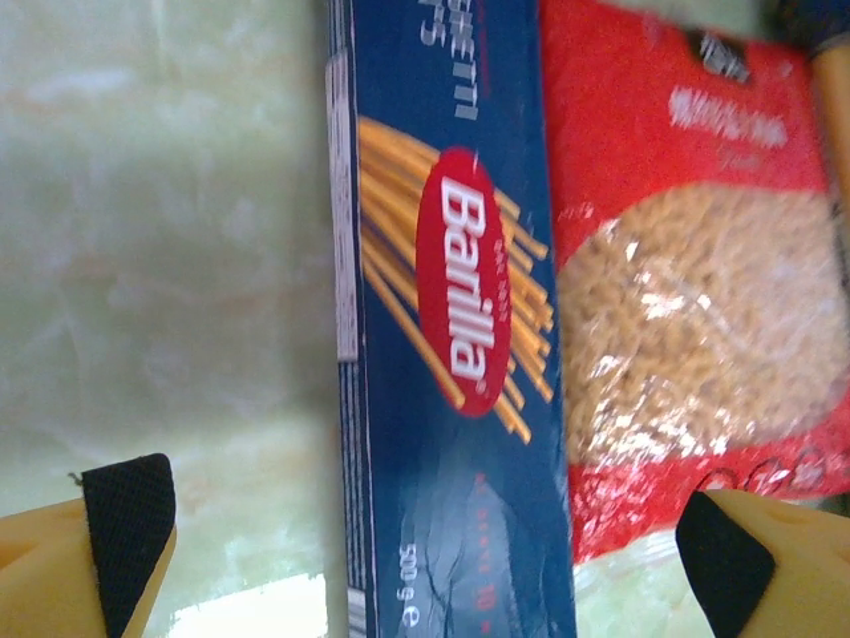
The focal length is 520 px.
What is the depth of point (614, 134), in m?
0.191
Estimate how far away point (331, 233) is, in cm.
18.6
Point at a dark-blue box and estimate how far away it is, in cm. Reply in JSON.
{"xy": [458, 538], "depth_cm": 15.5}
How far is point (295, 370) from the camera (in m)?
0.178
